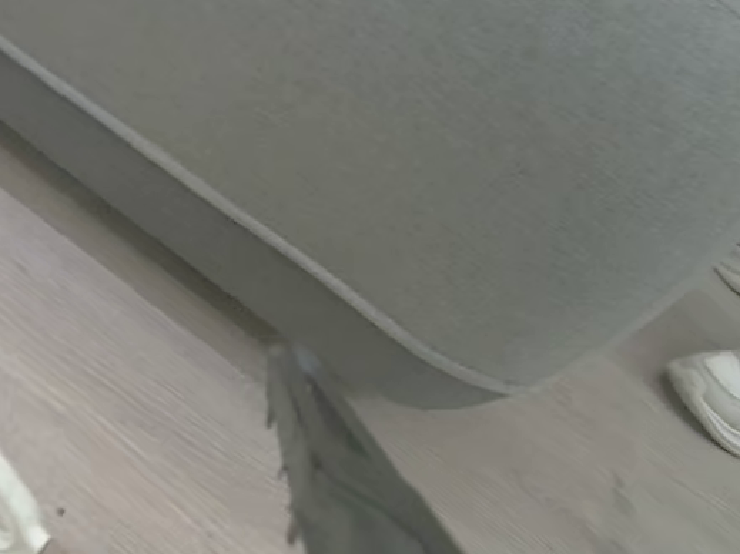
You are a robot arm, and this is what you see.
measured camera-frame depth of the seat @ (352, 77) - 37.4 centimeters
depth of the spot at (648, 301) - 42.9 centimeters
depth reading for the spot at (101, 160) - 44.5 centimeters
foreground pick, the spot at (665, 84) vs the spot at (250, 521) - the spot at (665, 84)
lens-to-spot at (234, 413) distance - 48.3 centimeters
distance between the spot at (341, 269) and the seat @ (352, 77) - 11.6 centimeters
